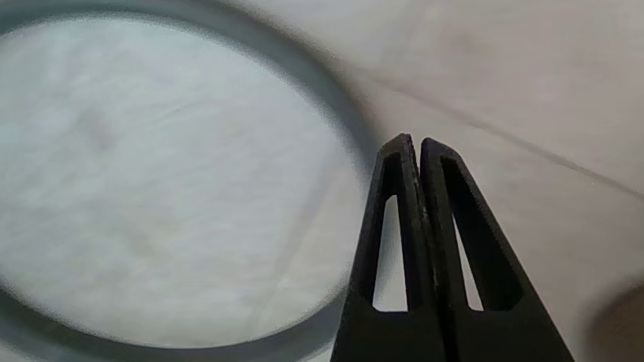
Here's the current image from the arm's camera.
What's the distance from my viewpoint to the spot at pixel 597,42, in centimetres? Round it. approximately 23 cm
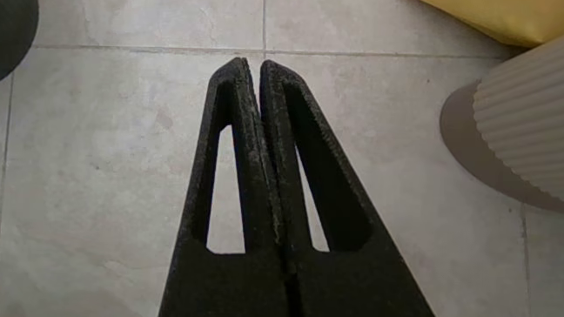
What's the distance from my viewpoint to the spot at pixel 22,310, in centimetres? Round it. approximately 61 cm
